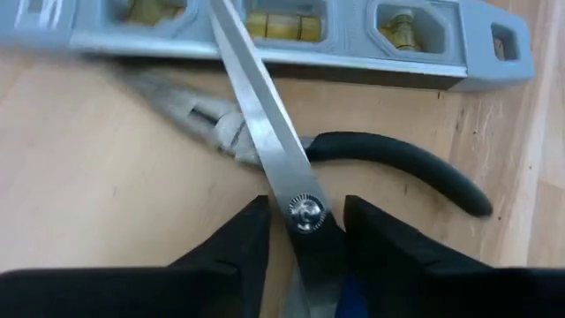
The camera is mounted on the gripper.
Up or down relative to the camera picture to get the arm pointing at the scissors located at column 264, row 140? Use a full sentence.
As shown by the wrist cam, the gripper reaches the scissors located at column 264, row 140 in aim by moving up.
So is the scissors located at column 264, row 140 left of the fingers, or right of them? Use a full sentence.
The scissors located at column 264, row 140 are positioned to the gripper's left.
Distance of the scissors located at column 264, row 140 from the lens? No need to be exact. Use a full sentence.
In this image, the depth of the scissors located at column 264, row 140 is roughly 99 millimeters.
